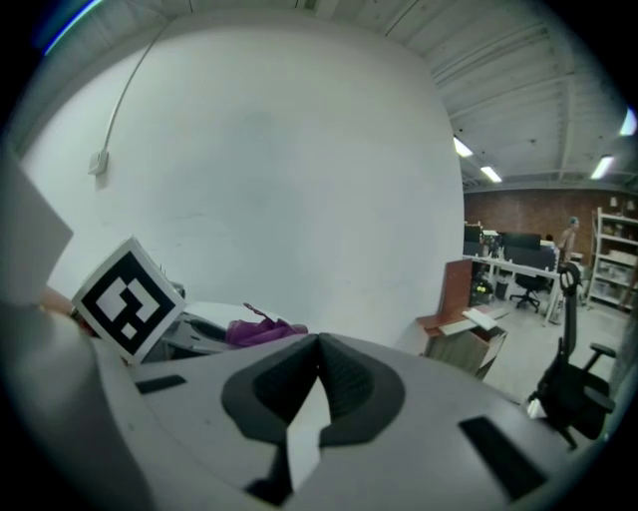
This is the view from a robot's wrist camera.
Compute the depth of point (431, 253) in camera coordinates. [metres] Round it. 0.71 metres
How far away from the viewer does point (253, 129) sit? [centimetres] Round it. 38 centimetres
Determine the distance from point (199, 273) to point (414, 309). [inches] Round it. 39 inches
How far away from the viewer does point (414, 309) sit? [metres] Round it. 0.74 metres
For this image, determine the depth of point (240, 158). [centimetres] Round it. 39 centimetres
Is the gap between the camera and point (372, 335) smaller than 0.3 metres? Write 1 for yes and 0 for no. 0
